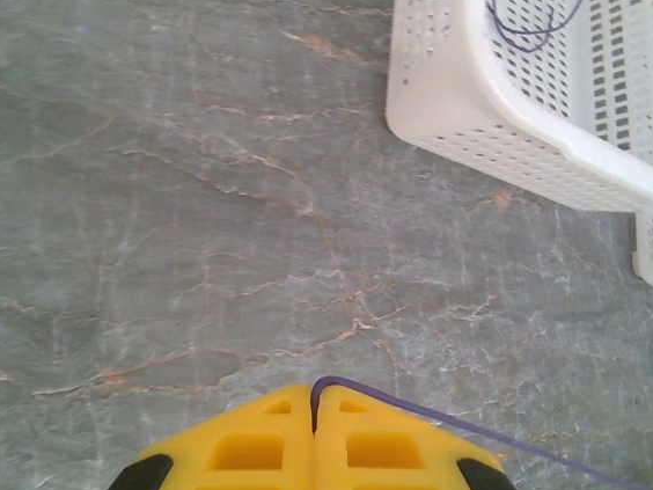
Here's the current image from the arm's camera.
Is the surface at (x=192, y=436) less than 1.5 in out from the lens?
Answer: no
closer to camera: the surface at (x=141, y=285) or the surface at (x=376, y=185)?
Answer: surface at (x=141, y=285)
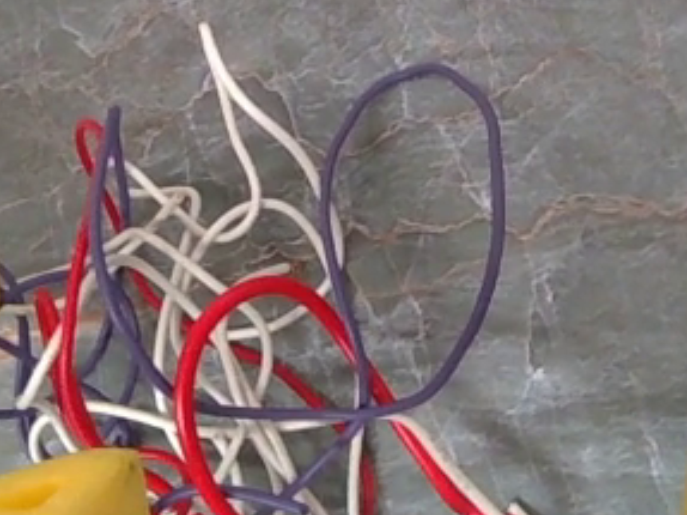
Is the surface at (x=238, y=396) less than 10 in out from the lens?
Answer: yes
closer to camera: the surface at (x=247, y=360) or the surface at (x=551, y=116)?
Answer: surface at (x=551, y=116)
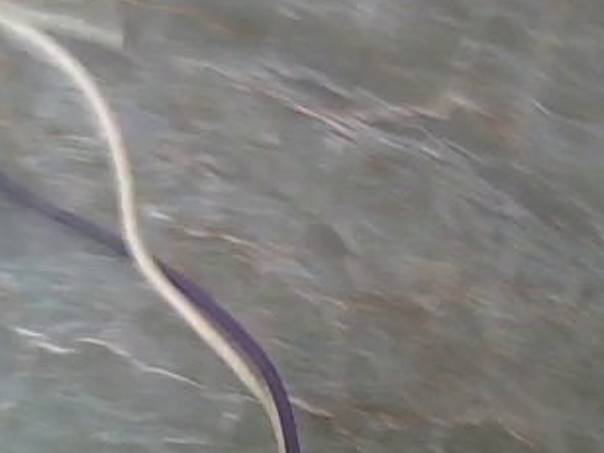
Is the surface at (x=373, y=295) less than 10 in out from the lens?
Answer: yes
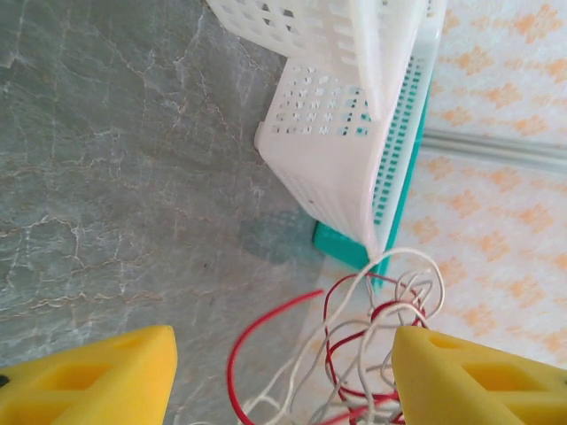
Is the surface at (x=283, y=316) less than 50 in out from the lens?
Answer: yes
